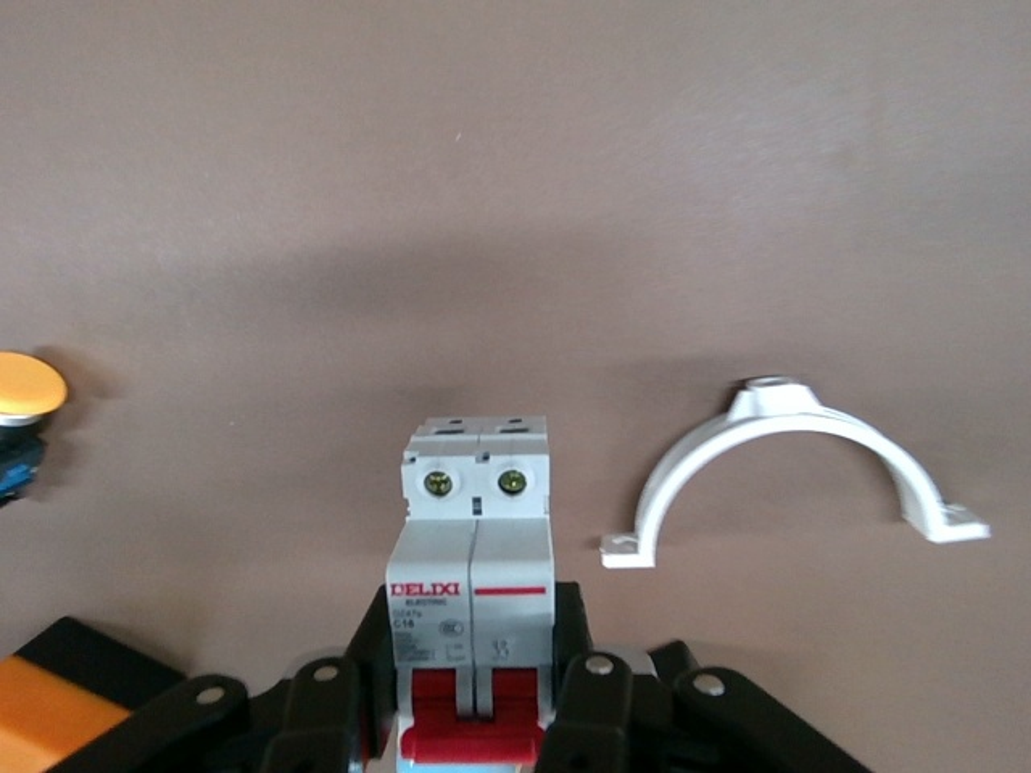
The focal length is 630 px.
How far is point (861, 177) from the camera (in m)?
0.232
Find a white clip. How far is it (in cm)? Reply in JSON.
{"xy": [775, 403], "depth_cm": 24.4}
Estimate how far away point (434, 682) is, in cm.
13.7
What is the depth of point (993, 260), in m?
0.235
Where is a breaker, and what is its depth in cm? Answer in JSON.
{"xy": [471, 572], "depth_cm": 13.4}
